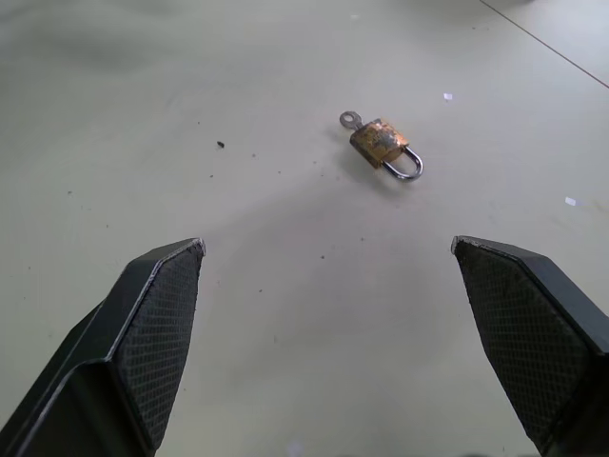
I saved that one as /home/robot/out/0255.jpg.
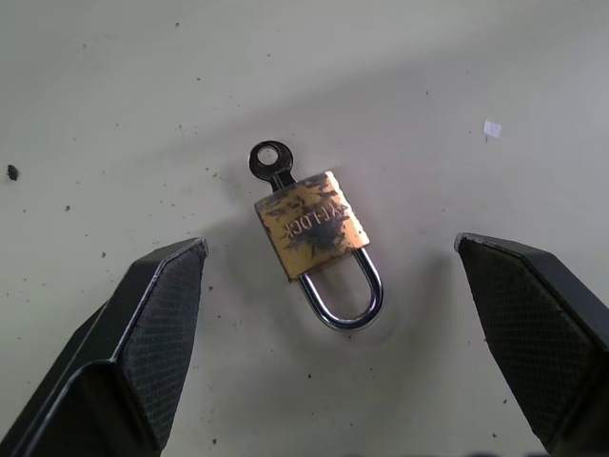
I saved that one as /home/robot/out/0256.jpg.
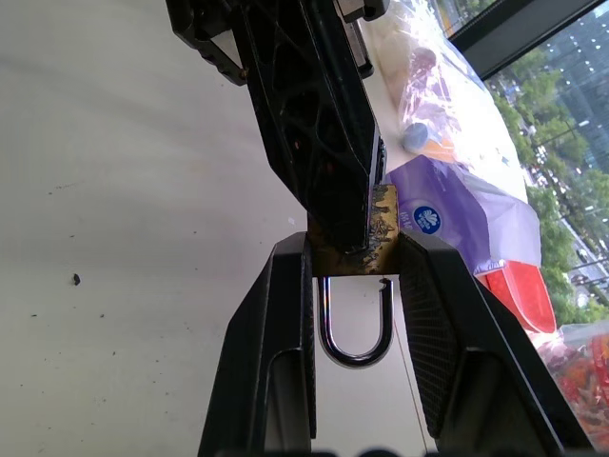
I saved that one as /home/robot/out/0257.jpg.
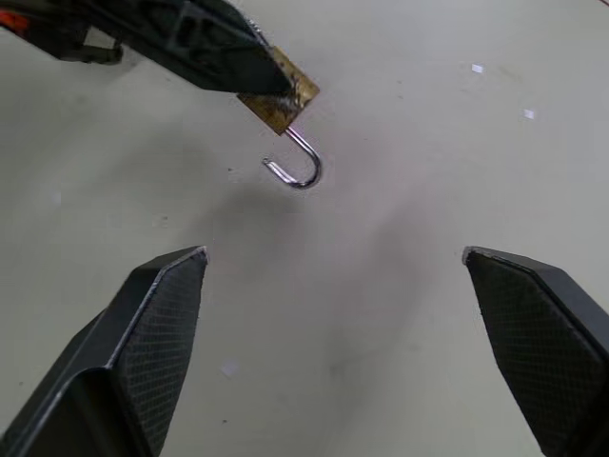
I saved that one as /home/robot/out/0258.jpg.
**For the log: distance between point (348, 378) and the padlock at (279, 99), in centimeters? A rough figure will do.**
9

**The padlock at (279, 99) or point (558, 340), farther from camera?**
padlock at (279, 99)

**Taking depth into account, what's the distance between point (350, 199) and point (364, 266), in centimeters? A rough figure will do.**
3

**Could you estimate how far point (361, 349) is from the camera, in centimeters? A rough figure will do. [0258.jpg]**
12

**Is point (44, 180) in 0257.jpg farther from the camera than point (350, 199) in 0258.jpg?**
yes

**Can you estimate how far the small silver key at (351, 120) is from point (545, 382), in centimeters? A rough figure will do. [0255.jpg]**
17

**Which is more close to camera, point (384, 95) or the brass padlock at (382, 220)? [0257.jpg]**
brass padlock at (382, 220)

